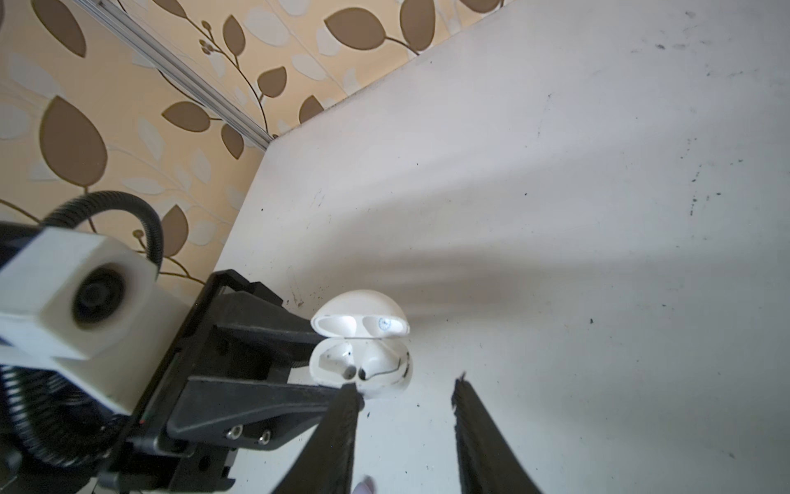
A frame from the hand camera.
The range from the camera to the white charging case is 12.7 centimeters.
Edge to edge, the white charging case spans 4.1 centimeters.
